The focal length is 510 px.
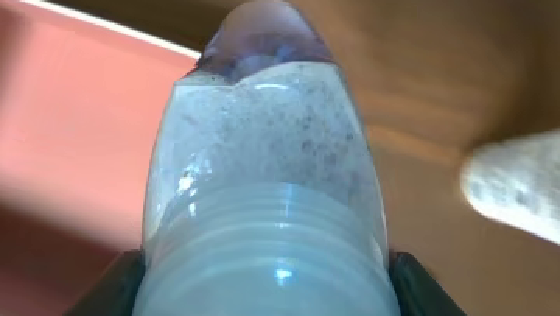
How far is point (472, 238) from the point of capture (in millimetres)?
368

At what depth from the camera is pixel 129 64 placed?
38.1 cm

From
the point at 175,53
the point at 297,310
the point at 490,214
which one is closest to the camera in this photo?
the point at 297,310

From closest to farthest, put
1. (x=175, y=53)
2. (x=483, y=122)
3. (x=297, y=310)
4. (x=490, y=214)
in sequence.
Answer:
1. (x=297, y=310)
2. (x=175, y=53)
3. (x=490, y=214)
4. (x=483, y=122)

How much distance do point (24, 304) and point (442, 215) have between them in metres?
0.292

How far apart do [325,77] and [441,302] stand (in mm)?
48

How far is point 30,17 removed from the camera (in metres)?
0.366

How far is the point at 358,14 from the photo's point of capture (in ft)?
1.224

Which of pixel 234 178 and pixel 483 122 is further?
pixel 483 122

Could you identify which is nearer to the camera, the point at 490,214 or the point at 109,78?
the point at 490,214

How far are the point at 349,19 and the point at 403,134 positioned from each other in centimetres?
9.5

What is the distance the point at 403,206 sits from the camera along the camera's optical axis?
371 millimetres

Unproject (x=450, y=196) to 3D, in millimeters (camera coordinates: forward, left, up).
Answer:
(369, -122, -27)

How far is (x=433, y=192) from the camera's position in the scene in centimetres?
37.0

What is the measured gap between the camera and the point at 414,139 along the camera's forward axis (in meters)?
0.371

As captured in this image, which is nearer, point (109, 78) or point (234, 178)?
point (234, 178)

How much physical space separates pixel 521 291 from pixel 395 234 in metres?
0.095

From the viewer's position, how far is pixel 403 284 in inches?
3.26

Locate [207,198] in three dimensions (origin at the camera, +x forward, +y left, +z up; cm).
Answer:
(8.4, 1.2, -0.7)

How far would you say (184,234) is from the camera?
82 mm

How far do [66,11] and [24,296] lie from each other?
19.8cm

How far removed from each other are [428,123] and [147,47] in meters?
0.207

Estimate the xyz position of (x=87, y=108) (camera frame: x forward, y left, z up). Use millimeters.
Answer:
(382, 148, 38)
